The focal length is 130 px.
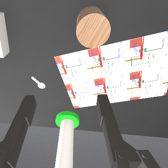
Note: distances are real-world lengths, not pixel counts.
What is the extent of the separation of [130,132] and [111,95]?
240 millimetres

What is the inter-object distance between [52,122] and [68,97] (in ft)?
0.53

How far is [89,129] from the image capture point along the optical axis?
0.54 meters

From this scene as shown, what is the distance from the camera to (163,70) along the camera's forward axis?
364mm

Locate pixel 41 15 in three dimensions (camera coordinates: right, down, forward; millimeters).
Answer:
(-92, -146, 260)

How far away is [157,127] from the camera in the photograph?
1.774ft

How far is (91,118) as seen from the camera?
0.50 m

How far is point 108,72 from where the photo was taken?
361 mm

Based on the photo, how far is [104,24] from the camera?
0.687ft

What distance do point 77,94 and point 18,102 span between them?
209 millimetres

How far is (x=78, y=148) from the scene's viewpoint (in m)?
2.50

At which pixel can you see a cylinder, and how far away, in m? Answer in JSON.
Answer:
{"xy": [92, 27], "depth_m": 0.212}

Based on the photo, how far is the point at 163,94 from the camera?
1.386 feet

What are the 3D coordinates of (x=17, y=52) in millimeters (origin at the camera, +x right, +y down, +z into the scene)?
(-172, -81, 311)
